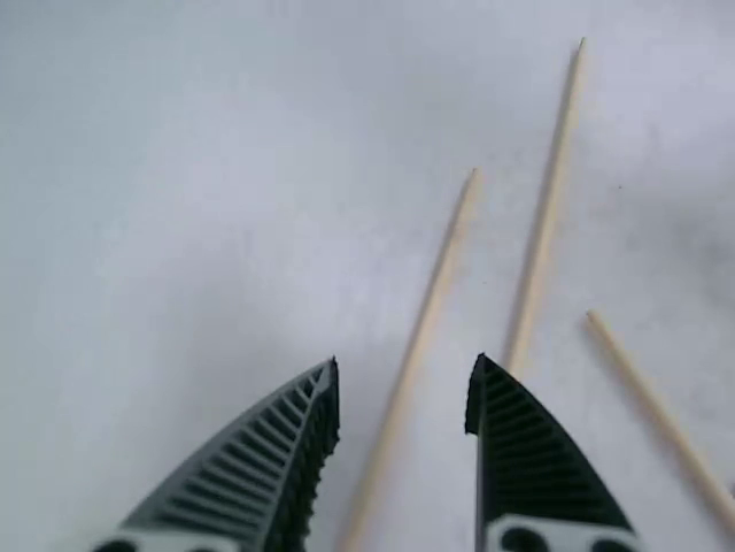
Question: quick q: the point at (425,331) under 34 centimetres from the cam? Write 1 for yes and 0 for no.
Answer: 1

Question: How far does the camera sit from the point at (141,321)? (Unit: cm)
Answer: The camera is 23.6 centimetres from the point at (141,321).

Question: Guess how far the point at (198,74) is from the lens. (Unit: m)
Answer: 0.311 metres.

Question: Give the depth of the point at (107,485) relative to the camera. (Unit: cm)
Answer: I'd say 20.3 centimetres.

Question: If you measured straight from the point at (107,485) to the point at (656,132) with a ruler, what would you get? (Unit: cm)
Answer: Just about 25.9 centimetres.

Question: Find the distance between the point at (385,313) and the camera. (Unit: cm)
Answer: Its depth is about 20.6 centimetres.

